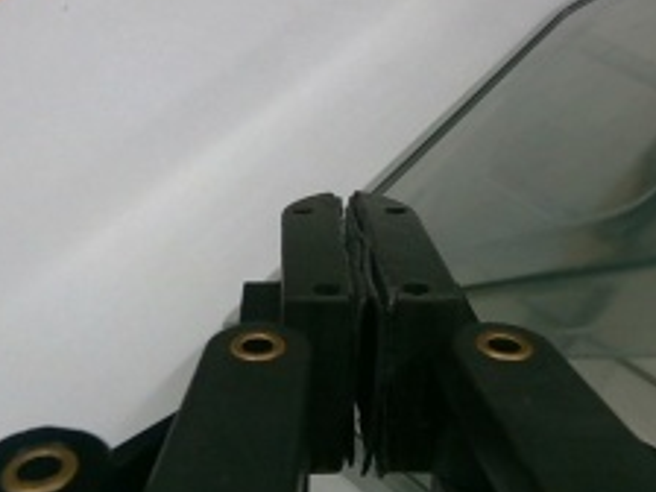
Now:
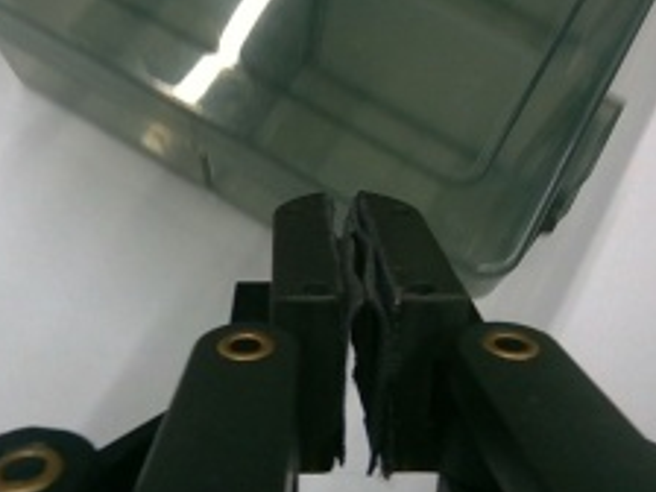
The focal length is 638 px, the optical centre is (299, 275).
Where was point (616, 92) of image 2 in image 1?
out of view
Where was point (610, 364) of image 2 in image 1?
out of view
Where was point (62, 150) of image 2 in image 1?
hidden
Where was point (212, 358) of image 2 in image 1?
on the gripper
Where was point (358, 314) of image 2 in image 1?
on the gripper
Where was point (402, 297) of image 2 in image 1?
on the gripper
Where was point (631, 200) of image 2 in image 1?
out of view
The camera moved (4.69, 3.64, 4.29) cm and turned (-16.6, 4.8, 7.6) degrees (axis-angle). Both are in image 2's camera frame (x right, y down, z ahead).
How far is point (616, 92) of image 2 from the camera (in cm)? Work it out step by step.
In image 1: out of view, so can't triangulate
Depth by eye ~ 17.8 cm
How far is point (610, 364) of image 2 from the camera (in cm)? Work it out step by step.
In image 1: out of view, so can't triangulate
Depth by eye ~ 15.4 cm
